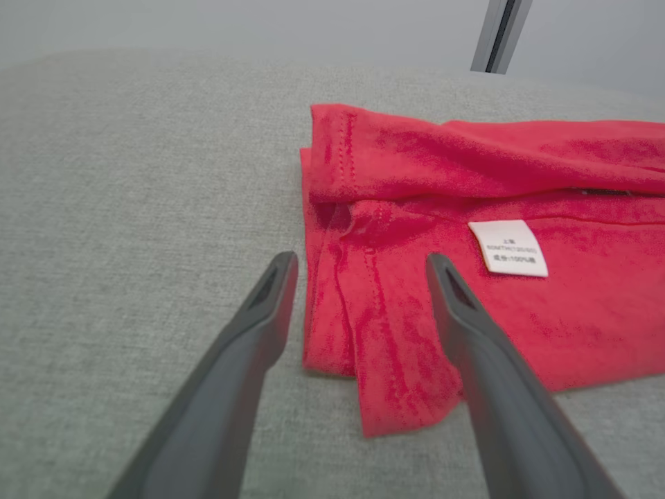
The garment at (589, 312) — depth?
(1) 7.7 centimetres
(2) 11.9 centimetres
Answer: 2
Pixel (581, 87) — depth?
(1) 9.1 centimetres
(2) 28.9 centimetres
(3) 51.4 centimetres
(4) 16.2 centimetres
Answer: 2
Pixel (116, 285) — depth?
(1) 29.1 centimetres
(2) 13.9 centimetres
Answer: 2
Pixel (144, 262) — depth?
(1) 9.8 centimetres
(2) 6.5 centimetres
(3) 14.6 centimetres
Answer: 3
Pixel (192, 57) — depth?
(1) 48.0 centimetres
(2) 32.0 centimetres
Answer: 2
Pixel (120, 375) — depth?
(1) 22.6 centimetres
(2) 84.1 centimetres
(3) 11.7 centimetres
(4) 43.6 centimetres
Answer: 3
